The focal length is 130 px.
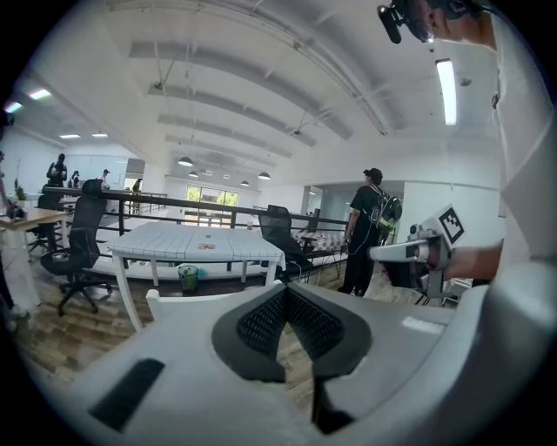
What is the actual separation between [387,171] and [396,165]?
25.0 cm

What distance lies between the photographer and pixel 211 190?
19.283ft

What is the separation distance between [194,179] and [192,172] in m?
0.37

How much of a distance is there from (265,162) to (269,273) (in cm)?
638.7

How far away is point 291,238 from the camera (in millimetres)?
1730

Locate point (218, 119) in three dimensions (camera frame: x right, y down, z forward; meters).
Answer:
(-2.165, -3.459, 3.535)

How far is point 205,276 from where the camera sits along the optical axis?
4.893 feet

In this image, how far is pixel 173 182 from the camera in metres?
4.97

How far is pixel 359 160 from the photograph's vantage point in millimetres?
3242

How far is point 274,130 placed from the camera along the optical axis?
402.1cm

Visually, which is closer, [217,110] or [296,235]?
[296,235]

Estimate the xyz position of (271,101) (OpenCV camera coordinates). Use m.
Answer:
(-0.262, -3.135, 2.711)

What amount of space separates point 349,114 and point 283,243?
352.2 cm

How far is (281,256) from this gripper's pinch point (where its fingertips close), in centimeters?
97.1

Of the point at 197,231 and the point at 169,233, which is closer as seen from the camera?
the point at 169,233

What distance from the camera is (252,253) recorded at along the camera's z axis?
91.3 cm

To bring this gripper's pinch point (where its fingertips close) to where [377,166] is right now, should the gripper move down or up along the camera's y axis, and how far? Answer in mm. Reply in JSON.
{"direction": "up", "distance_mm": 1478}

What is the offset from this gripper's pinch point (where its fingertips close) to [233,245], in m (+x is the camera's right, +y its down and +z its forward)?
(-0.387, 0.131, 0.879)

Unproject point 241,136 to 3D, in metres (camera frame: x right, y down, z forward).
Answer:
(-1.580, -3.341, 4.491)

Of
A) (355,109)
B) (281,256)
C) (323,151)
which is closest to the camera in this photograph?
(281,256)

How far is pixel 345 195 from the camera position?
4787 mm

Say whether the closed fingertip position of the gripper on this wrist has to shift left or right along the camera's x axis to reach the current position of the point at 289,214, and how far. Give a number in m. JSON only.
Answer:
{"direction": "right", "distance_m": 0.103}

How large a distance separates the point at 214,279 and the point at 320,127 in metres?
4.27

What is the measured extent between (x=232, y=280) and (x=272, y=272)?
0.96 metres

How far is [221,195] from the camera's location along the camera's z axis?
19.991 feet

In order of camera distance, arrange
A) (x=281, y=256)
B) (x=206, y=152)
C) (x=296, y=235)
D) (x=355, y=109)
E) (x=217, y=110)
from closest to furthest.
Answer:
1. (x=281, y=256)
2. (x=296, y=235)
3. (x=355, y=109)
4. (x=217, y=110)
5. (x=206, y=152)

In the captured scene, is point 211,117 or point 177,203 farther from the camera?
point 211,117
